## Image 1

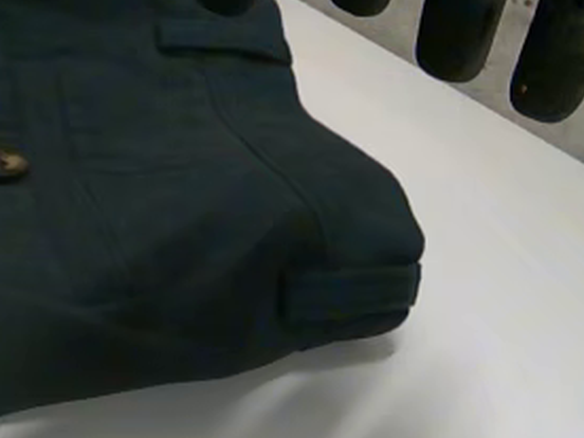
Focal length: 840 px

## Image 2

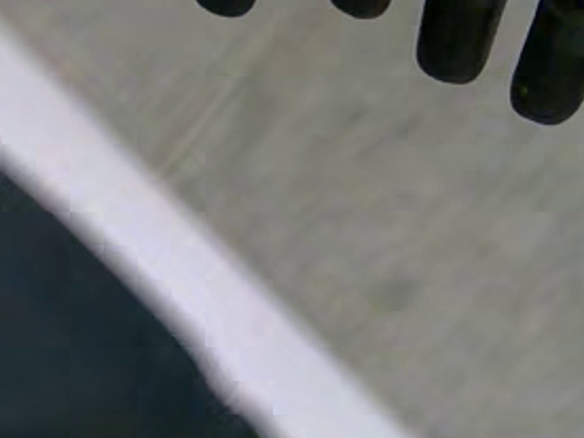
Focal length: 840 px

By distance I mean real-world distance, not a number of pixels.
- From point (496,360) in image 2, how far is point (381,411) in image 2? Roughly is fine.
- Around 93 mm
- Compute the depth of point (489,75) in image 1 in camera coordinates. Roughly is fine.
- Around 670 mm
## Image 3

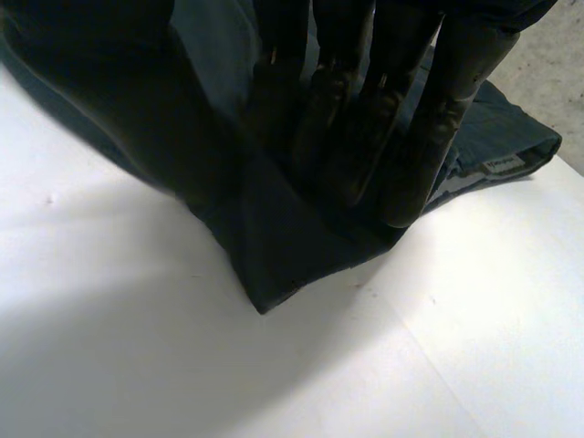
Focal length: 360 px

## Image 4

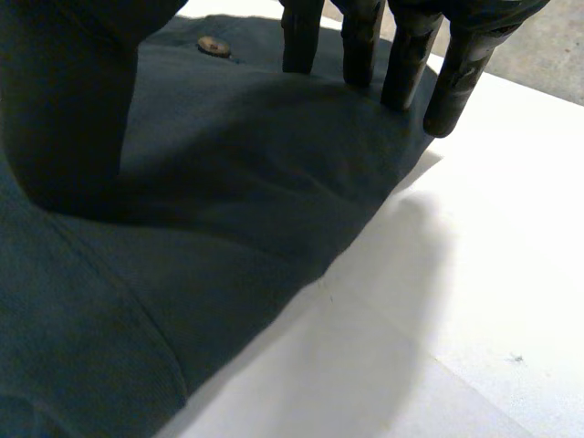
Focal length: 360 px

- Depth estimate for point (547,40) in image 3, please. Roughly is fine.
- Around 529 mm
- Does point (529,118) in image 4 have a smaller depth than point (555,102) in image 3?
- Yes
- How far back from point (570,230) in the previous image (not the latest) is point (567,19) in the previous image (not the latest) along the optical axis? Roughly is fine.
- Around 98 mm
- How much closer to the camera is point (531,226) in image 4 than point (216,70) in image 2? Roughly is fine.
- 383 mm
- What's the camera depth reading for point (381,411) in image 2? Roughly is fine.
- Around 639 mm
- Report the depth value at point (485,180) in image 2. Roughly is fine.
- Around 616 mm
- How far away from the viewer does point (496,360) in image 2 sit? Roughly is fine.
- Around 616 mm
